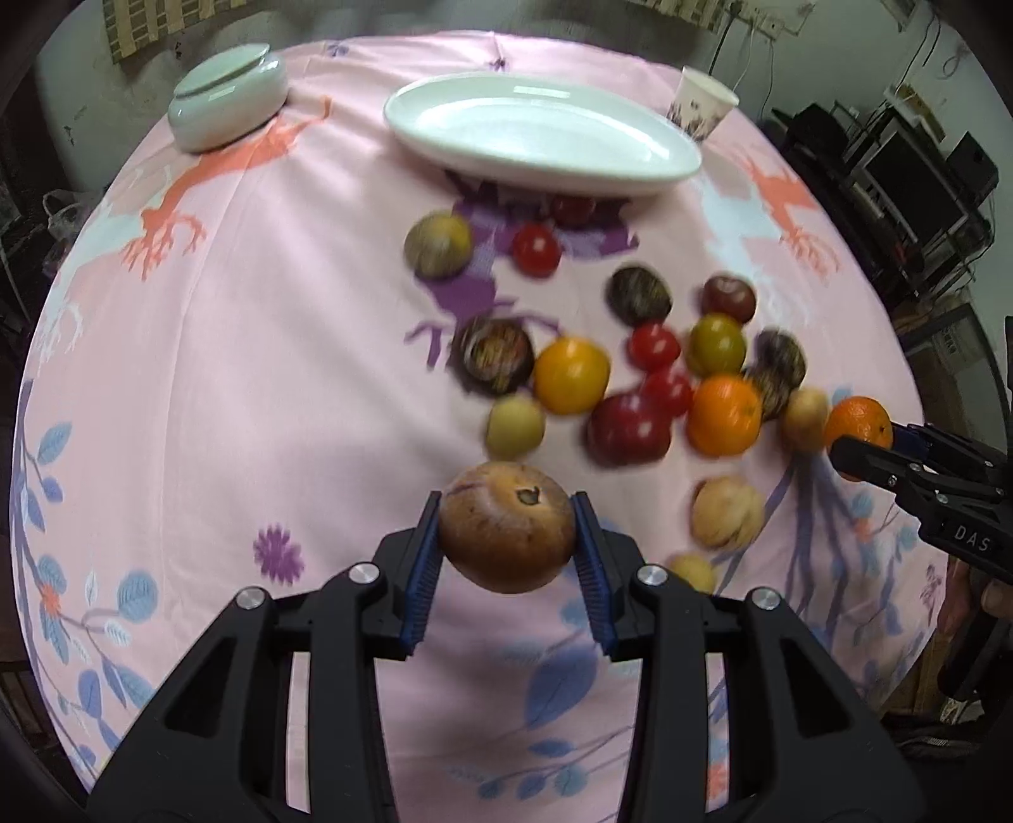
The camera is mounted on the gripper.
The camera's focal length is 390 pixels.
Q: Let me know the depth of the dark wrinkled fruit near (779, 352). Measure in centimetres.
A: Estimated at 22.0 centimetres.
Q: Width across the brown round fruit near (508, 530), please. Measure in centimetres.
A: Somewhere near 3.7 centimetres.
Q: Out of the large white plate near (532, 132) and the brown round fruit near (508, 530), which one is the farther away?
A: The large white plate is farther.
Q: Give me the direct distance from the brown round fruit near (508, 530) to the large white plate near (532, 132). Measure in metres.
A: It comes to 0.338 metres.
